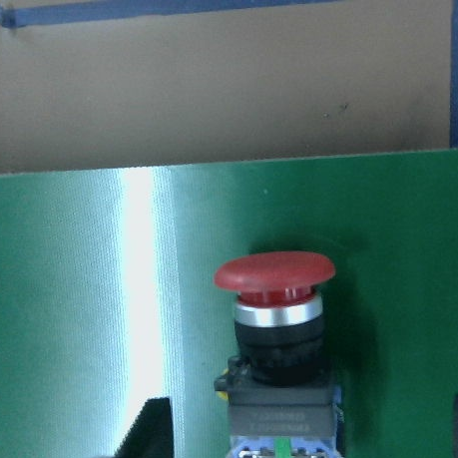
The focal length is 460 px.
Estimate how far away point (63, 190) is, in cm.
18.2
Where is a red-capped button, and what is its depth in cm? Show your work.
Pixel: (278, 278)
Edge pixels: (214, 282), (332, 276)
Size in pixels = √((332 − 214)² + (282 − 276)²) = 118 px
True size ≈ 4.0 cm
Distance from the camera = focal length × true size ÷ size in pixels = 460 × 4.0 ÷ 118 = 15.6 cm
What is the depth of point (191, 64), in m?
0.24
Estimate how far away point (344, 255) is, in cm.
16.8
